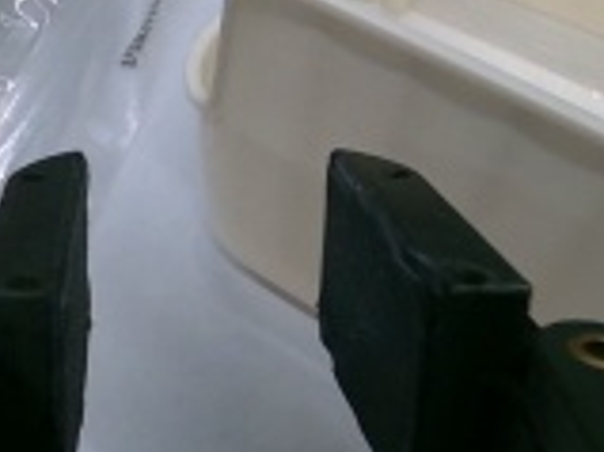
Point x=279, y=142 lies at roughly fifteen centimetres from the camera.
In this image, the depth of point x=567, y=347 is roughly seven centimetres.
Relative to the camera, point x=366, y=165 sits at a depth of ten centimetres.
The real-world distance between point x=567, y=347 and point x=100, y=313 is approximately thirteen centimetres.
